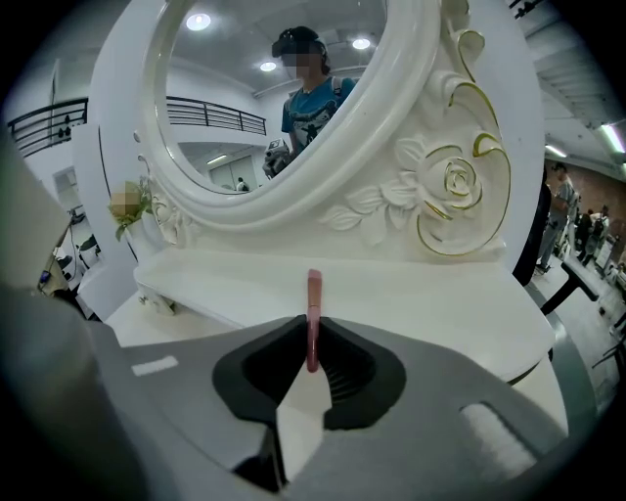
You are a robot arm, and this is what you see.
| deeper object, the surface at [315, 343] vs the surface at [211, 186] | the surface at [211, 186] |
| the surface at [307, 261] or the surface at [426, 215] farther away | the surface at [307, 261] |
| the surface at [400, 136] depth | 10 centimeters |
